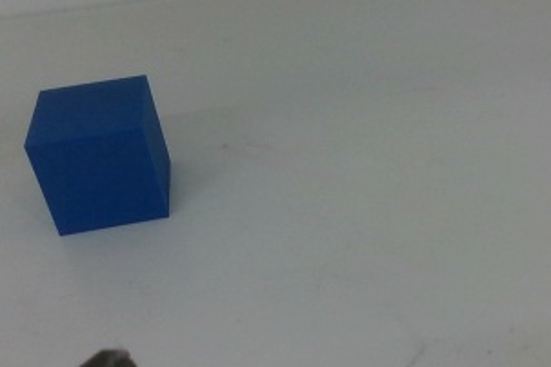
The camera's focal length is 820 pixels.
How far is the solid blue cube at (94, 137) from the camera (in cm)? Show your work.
Actual size: about 6.8 cm
Edge pixels: (85, 85), (110, 226)
Apparent size = sqrt((110 - 85)^2 + (226 - 85)^2) = 143 px
Depth = focal length * actual size / apparent size = 820 * 6.8 / 143 = 39.0 cm
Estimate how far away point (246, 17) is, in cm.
57.9
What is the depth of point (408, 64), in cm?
49.8
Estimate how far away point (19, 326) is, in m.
0.34
